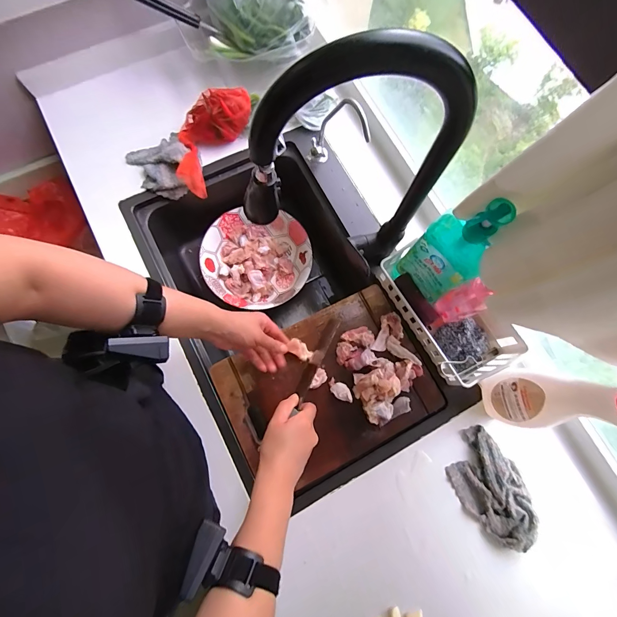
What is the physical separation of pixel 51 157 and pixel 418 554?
1176mm

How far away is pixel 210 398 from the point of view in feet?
1.899

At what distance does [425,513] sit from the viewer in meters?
0.541

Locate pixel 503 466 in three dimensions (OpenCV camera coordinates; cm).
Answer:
(33.5, 27.2, 54.7)

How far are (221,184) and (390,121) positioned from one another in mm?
452

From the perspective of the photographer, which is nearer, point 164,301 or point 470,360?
point 164,301

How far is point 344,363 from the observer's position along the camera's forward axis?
592mm

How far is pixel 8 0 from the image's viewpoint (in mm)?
511

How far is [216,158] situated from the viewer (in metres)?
0.693

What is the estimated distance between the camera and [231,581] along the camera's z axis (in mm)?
332

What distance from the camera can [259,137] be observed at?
0.293 meters

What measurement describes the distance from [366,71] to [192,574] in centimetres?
50.1

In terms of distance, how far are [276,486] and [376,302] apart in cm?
37.0

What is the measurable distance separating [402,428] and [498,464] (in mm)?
166

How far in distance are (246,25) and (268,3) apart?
0.074 metres

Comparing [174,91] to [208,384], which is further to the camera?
[174,91]

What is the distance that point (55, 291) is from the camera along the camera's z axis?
333mm

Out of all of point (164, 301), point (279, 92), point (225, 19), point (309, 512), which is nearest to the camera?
point (279, 92)

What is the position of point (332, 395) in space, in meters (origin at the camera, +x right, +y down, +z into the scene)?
(0.043, 0.160, 0.583)

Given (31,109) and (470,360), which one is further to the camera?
(31,109)

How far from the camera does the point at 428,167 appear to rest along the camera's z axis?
0.381 meters

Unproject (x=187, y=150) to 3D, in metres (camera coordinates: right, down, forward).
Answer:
(-0.249, -0.326, 0.656)

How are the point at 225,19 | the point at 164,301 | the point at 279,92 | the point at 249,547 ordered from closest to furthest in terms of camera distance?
the point at 279,92 → the point at 249,547 → the point at 164,301 → the point at 225,19
